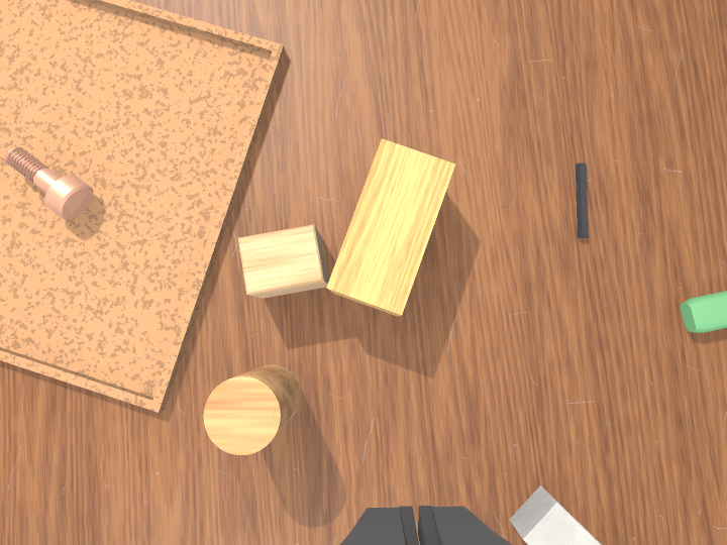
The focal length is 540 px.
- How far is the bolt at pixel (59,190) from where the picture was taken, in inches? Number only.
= 15.0
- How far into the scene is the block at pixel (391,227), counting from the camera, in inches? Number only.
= 13.6
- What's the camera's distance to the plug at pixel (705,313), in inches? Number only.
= 15.0
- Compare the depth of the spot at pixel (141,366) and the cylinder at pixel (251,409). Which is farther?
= spot at pixel (141,366)
